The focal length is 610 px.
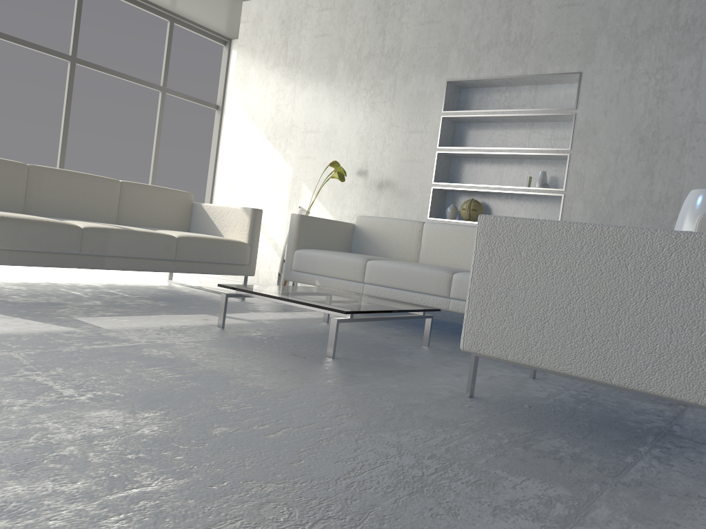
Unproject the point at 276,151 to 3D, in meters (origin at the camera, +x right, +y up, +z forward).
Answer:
(-0.65, 0.96, 5.23)

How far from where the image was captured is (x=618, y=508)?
120 centimetres

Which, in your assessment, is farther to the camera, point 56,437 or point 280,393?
point 280,393

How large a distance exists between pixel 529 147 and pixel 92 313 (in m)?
2.95

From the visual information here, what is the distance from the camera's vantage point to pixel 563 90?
403cm

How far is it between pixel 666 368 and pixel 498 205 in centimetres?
275

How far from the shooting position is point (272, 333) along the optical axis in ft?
9.02

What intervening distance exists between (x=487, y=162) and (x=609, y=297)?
2.76 metres

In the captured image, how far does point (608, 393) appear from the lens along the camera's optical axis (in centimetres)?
237

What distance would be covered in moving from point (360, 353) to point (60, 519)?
5.61 feet

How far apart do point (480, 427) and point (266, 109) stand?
422 cm

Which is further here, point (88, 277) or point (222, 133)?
point (222, 133)

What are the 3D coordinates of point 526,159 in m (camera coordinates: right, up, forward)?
(1.18, 0.71, 4.15)

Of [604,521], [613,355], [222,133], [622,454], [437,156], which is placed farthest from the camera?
[222,133]

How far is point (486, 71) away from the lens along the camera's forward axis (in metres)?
4.13

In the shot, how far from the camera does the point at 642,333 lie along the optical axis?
163 centimetres

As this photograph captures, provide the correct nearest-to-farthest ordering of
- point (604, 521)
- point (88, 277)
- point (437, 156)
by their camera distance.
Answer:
point (604, 521), point (88, 277), point (437, 156)

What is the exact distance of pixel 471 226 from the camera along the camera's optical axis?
12.8 ft

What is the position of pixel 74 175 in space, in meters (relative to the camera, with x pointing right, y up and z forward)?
(-1.61, 0.52, 3.54)

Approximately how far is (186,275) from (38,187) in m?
1.81

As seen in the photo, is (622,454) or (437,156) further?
(437,156)

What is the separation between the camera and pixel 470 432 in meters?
1.60

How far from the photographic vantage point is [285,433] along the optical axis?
55.0 inches
